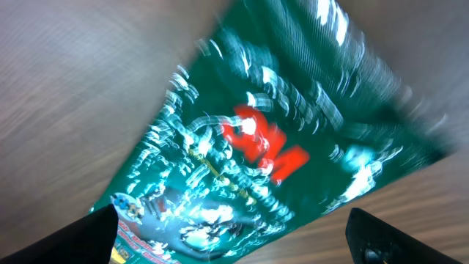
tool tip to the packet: 7.8 cm.
